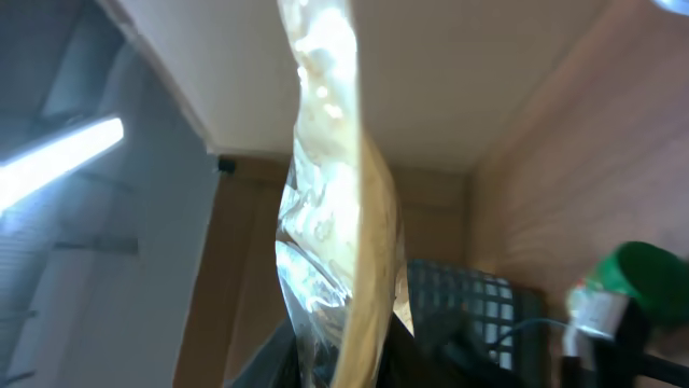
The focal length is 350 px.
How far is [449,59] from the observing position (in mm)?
610

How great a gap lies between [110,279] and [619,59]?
2.761 meters

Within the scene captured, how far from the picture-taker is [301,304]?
8.4cm

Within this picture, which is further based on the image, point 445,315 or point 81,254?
point 81,254

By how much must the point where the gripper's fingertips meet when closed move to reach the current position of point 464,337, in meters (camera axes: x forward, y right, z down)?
(0.179, 0.097, 0.079)

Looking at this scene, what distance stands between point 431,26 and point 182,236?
2.333m

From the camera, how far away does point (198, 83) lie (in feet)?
2.621

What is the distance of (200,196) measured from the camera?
2.508 metres

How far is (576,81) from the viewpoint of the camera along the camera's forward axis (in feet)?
1.661

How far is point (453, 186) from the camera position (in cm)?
104.6

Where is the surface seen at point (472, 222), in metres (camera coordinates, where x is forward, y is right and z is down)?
(0.933, 0.350, 0.079)

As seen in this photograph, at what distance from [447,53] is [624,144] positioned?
1.019ft

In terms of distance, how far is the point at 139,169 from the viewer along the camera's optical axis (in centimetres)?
245.2

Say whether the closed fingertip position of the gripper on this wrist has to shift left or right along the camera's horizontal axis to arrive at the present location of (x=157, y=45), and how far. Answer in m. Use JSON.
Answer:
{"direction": "left", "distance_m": 0.373}

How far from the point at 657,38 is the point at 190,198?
101.27 inches

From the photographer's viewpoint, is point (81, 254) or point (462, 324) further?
point (81, 254)

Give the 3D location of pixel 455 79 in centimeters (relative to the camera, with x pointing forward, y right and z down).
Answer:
(65.6, 21.6, -21.5)

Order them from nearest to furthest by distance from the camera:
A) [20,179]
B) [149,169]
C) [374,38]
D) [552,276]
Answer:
[552,276] < [374,38] < [20,179] < [149,169]

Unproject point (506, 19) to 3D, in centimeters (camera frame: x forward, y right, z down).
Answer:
(51.5, 24.6, -25.8)

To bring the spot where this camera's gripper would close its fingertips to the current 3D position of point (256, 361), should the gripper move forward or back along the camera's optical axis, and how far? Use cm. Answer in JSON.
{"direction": "back", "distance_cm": 3.2}

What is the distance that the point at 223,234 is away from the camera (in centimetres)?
103.4

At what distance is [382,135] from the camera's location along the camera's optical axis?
90.3 cm

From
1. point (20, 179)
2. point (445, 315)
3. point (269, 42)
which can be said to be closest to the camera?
point (445, 315)

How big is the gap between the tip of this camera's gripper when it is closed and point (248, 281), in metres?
0.957

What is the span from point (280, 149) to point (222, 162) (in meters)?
0.209

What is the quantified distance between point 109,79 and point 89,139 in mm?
588

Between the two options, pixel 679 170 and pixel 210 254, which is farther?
pixel 210 254
